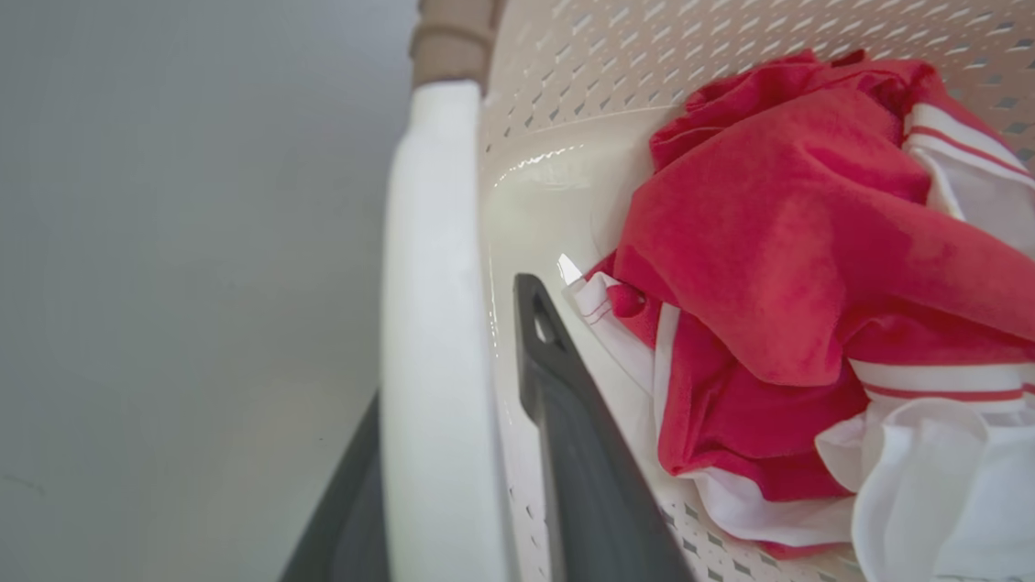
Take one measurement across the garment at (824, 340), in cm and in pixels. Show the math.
Actual size ≈ 17.9 cm
Edge pixels: (824, 63), (824, 543)
Size in the image = 543 - 63 = 480 px
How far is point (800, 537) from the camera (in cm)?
14.5
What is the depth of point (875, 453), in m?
0.13
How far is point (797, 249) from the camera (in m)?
0.14
